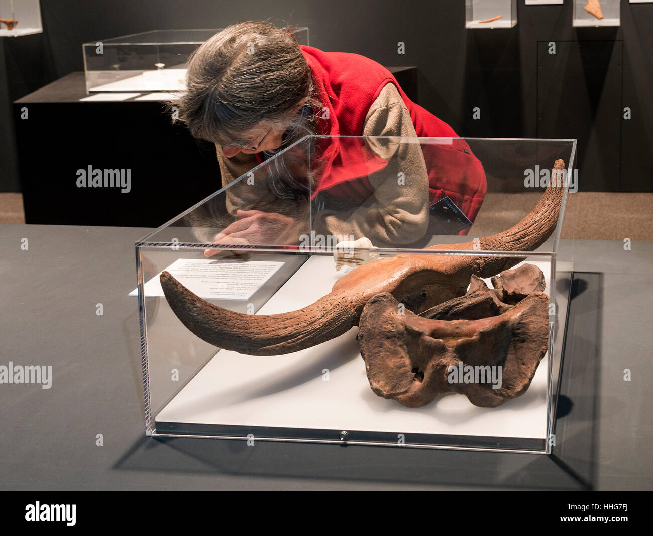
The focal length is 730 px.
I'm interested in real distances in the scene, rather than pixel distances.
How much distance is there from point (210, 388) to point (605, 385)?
0.66 metres

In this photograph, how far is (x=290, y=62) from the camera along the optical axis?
1457 mm

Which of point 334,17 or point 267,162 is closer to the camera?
point 267,162

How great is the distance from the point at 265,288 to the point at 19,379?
0.53 meters

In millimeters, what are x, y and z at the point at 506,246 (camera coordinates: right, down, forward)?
(358, -43, 1448)

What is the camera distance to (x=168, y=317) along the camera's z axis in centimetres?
111

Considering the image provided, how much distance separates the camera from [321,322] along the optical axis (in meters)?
1.18

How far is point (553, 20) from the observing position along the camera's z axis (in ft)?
11.0

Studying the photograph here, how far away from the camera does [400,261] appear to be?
3.74 feet

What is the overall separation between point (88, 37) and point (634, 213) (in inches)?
116

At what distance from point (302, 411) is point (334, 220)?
480mm

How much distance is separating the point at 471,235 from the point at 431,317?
1.19 feet

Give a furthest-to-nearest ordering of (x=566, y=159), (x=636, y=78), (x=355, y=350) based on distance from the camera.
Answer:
(x=636, y=78) → (x=566, y=159) → (x=355, y=350)

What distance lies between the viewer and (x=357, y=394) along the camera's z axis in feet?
3.76

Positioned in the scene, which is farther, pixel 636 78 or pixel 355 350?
pixel 636 78

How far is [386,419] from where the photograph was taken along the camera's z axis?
1.09m

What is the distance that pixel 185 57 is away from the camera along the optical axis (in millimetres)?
3242

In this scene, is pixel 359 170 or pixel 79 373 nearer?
pixel 79 373

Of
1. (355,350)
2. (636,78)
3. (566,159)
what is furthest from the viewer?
(636,78)

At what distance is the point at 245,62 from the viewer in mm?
1377

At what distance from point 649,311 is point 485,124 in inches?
88.5

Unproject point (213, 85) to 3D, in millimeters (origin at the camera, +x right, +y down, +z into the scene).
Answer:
(-214, -343, 1374)

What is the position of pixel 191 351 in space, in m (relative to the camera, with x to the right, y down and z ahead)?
(-0.22, 0.14, 1.18)
